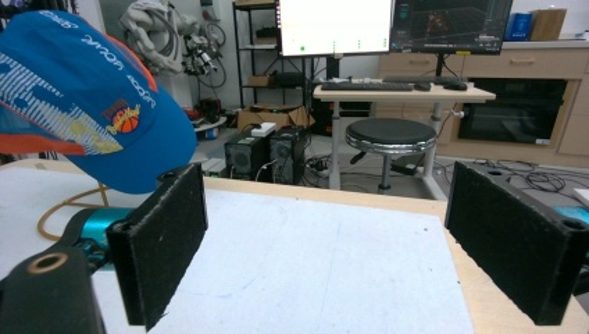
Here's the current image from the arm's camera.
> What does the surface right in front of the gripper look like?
It is a flat white surface with a light wood-coloured border.
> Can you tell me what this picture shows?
A blue cap with orange parts is beside black gripper jaws over a white-topped table, with a desk, monitors and a round stool in the room behind.
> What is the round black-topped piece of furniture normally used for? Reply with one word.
Sitting
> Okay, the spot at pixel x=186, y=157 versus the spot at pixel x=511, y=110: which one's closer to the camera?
The spot at pixel x=186, y=157 is nearer the lens.
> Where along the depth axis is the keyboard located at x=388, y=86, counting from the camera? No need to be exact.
It's about 1.5 m away.
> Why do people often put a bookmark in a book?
They use it to find the page where they stopped reading.
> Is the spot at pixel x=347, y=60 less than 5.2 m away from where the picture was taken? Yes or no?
Yes.
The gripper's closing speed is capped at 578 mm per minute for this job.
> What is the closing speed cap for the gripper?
The closing speed is capped at 578 mm per minute.
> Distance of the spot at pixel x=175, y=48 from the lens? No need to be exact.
It's roughly 2.9 m from the lens.
